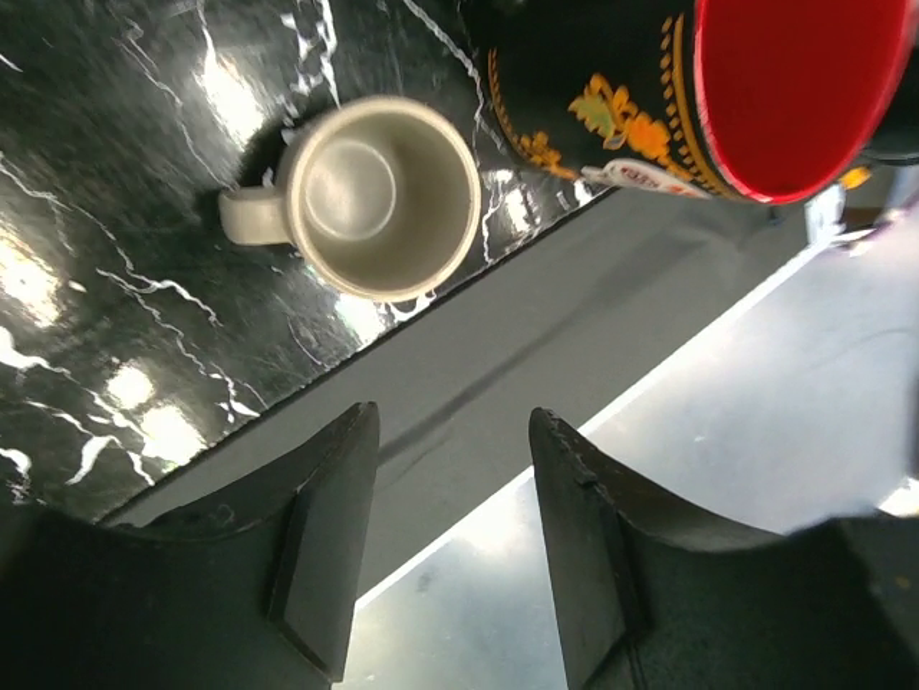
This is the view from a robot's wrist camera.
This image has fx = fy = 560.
| distance between the beige mug located at x=375, y=194 and the red-inside dark mug located at x=735, y=99 | 156 mm |
| width of the beige mug located at x=375, y=194 in scene | 66 mm |
